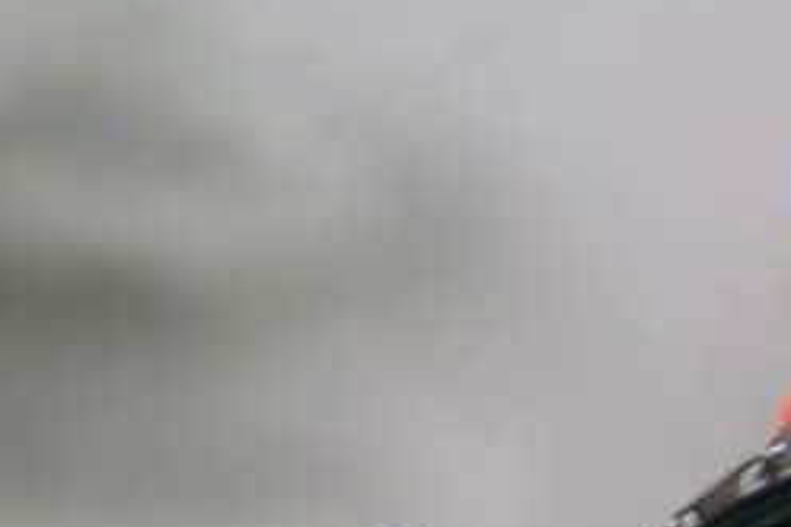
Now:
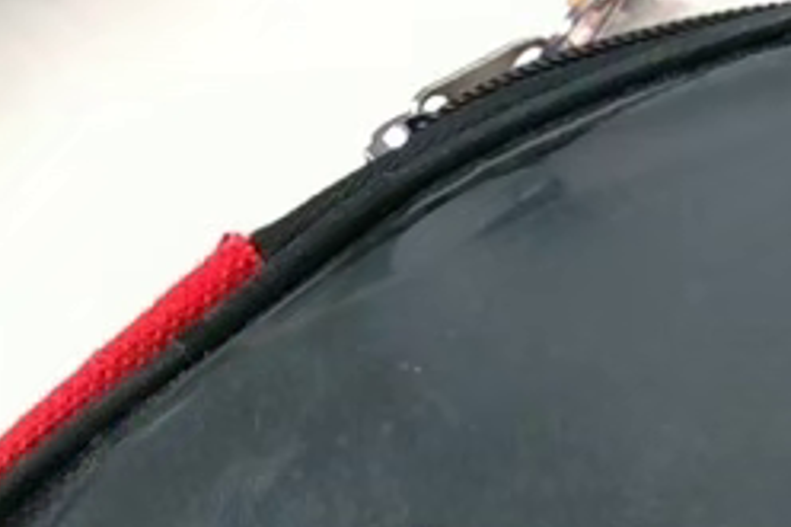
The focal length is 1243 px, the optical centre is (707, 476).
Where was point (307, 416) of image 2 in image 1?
out of view
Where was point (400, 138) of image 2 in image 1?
out of view
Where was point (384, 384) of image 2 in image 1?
out of view
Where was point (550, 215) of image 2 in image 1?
out of view
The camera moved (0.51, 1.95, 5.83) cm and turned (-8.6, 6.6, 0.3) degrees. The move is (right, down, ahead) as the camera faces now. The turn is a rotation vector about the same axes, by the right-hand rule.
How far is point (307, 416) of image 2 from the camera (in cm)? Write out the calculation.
Match in image 1: out of view, so can't triangulate
Depth ≈ 11.1 cm
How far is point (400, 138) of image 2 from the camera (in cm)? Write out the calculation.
Match in image 1: out of view, so can't triangulate
Depth ≈ 12.4 cm
